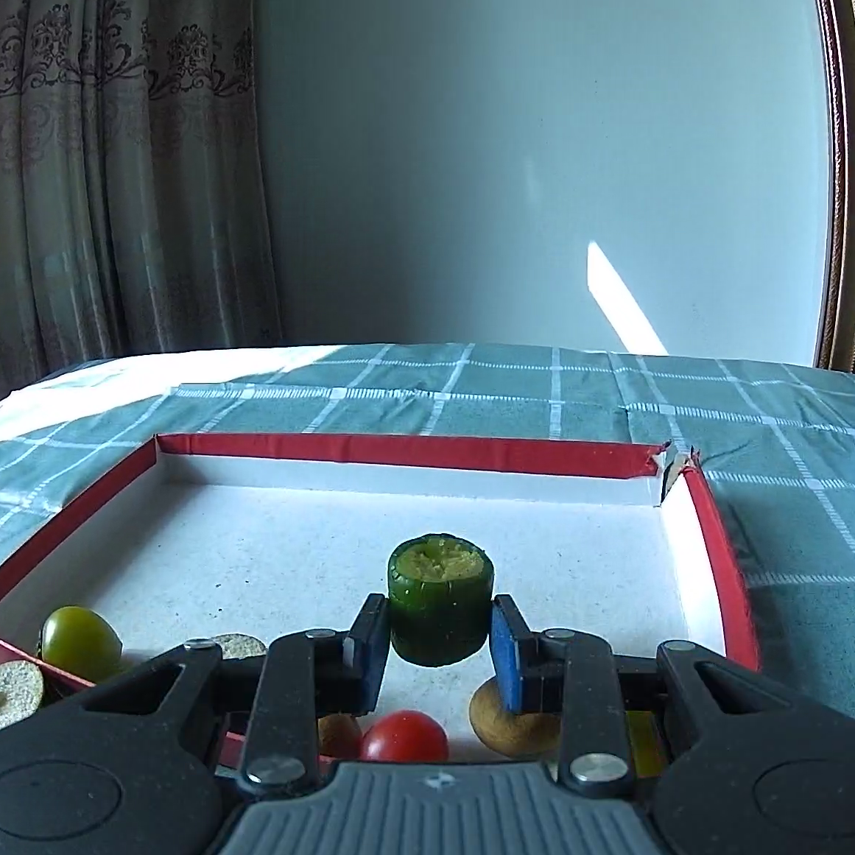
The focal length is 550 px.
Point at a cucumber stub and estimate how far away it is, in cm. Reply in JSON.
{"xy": [437, 575], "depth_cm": 12.9}
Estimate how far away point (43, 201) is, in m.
0.662
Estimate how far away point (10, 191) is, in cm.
62.7
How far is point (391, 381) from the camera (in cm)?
48.1
